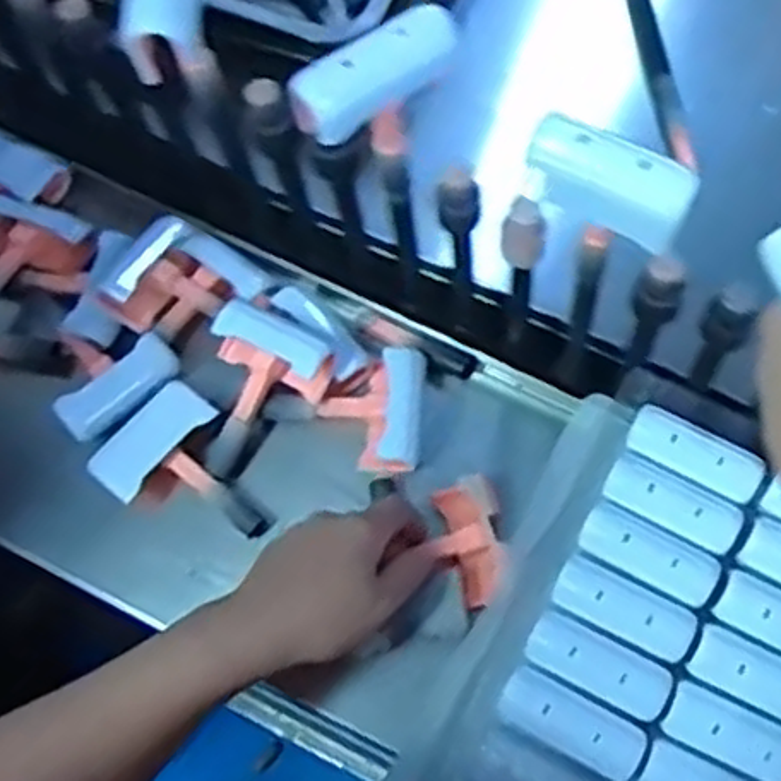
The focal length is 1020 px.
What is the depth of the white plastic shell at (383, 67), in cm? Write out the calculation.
Endpoints: (296, 123), (452, 17)
Actual span ≈ 8.5 cm
Span in the image = √((452 - 296)² + (123 - 17)²) = 189 px
Distance = focal length × actual span / span in the image = 1020 × 8.5 / 189 = 45.9 cm
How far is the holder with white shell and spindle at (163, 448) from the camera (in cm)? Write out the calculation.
Endpoints: (136, 411), (260, 535)
Actual span ≈ 10.8 cm
Span in the image = √((260 - 136)² + (535 - 411)²) = 175 px
Distance = focal length × actual span / span in the image = 1020 × 10.8 / 175 = 62.9 cm
